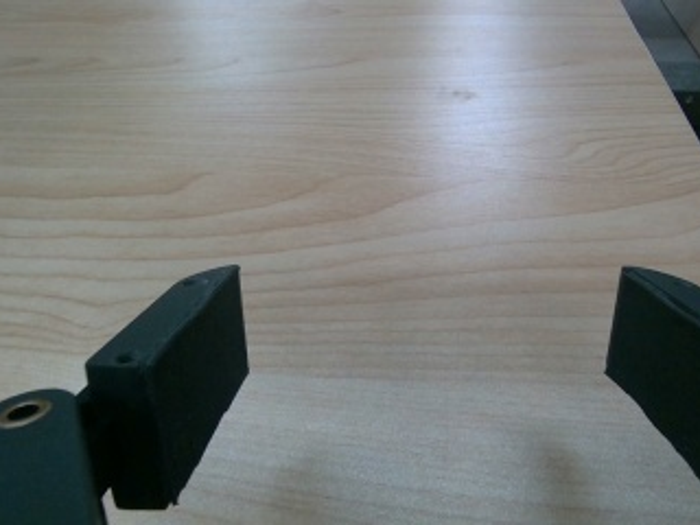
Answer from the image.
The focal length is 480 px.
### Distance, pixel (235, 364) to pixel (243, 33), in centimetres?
Approx. 24.6 cm

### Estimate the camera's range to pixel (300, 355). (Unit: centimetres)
Approx. 13.9 cm

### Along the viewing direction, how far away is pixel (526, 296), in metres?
Approx. 0.144 m

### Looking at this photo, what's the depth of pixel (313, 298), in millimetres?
Approx. 152 mm

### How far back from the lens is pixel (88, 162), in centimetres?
Approx. 21.1 cm

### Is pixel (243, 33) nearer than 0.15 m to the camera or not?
No

